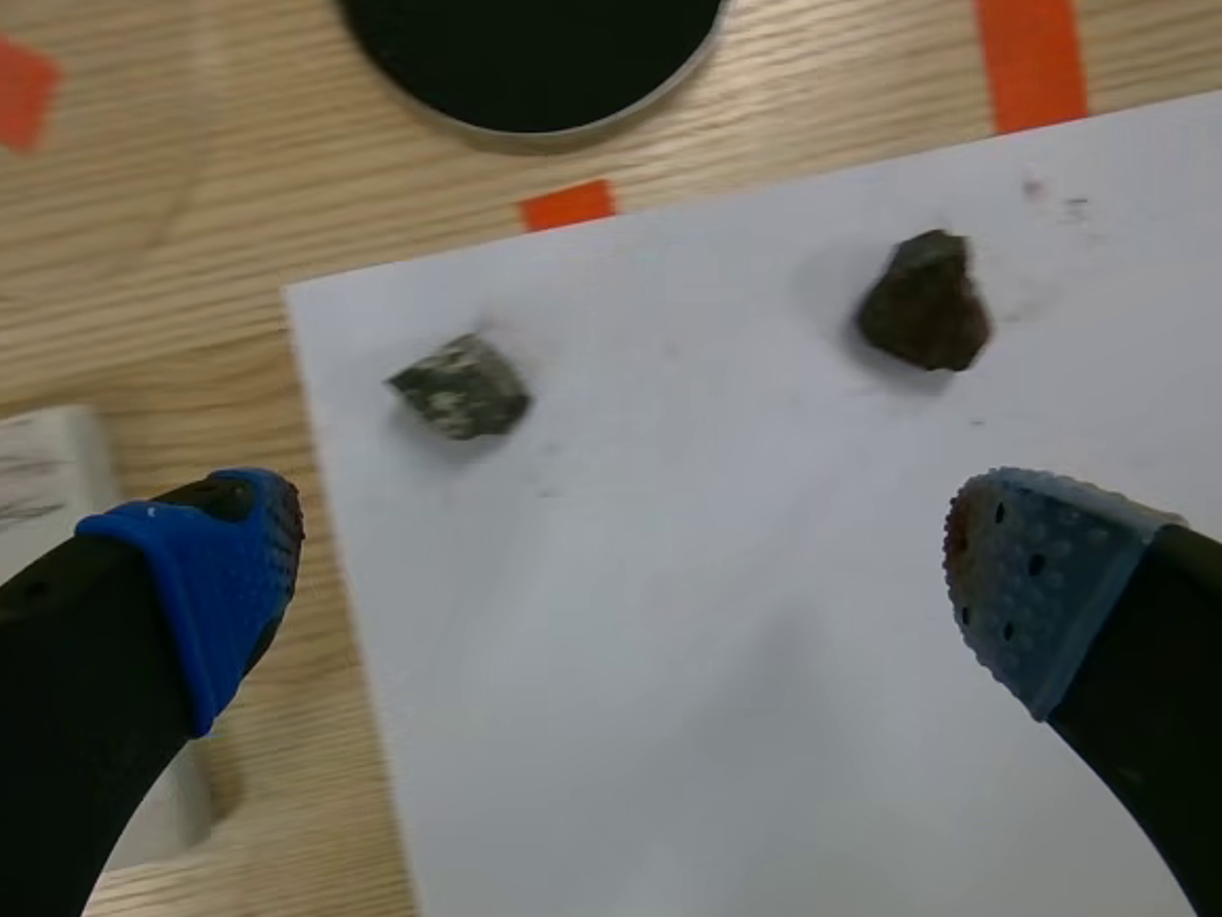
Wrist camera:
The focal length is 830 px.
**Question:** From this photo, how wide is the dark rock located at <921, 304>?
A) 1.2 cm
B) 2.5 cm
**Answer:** B)

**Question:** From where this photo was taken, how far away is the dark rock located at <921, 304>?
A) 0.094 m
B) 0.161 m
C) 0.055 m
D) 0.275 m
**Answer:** B)

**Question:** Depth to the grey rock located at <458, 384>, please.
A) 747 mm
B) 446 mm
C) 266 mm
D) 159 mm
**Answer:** D)

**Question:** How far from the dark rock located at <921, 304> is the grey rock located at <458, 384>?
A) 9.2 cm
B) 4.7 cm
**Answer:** A)

